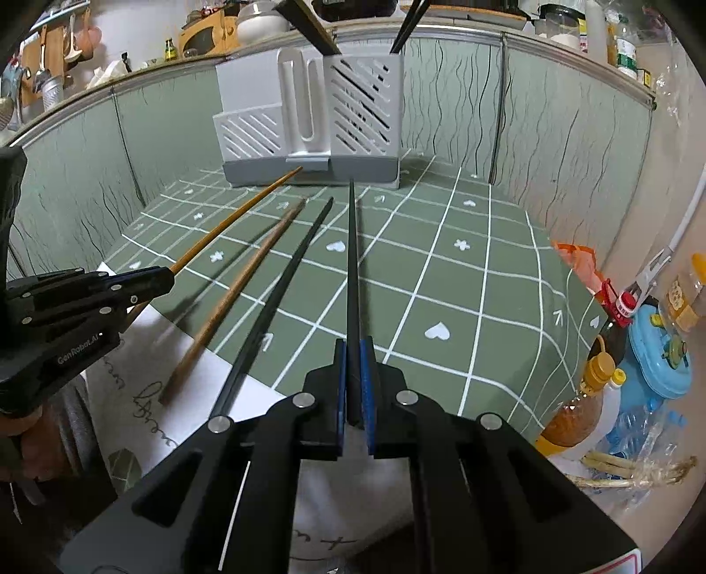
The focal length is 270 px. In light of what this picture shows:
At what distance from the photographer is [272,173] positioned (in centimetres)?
32.0

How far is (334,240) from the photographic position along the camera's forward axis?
232mm

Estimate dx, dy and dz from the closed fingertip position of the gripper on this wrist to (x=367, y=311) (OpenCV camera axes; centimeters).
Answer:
(1.0, -1.8, 4.6)

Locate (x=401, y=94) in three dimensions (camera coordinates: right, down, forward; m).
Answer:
(0.054, -0.197, 0.231)

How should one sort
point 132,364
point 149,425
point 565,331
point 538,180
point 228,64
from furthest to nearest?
point 538,180 → point 228,64 → point 565,331 → point 132,364 → point 149,425

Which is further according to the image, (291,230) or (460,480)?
(291,230)

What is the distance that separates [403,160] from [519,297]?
0.995ft

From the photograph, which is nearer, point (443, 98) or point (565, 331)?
point (565, 331)

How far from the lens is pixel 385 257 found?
213 mm

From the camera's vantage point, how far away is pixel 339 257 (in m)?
0.214

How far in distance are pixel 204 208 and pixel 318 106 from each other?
0.189 metres

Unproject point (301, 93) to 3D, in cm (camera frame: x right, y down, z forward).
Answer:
(-5.5, -21.2, 24.8)

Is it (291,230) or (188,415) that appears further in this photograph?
(291,230)

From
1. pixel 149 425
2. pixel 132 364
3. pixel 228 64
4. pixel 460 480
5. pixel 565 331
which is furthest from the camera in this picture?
pixel 228 64

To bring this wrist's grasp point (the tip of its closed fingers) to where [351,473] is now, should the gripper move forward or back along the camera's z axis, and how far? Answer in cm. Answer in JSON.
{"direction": "back", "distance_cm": 2.7}

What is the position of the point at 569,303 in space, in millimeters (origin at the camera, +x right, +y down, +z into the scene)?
(200, 20, 187)

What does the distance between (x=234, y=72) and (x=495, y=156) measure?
0.602 metres

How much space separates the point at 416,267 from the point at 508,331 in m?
0.084

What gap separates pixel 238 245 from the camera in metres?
0.235

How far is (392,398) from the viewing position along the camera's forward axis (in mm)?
83

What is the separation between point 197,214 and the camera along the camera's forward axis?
0.292 m

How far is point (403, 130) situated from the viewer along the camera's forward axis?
64.1 centimetres

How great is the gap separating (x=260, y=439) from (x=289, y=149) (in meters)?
0.319

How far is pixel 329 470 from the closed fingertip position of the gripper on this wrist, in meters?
0.057

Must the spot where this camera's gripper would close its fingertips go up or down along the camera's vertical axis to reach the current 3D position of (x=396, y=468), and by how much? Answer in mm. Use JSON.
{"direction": "down", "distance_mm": 50}

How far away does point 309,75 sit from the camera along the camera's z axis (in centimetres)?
23.0

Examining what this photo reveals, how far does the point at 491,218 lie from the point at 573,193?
512 mm
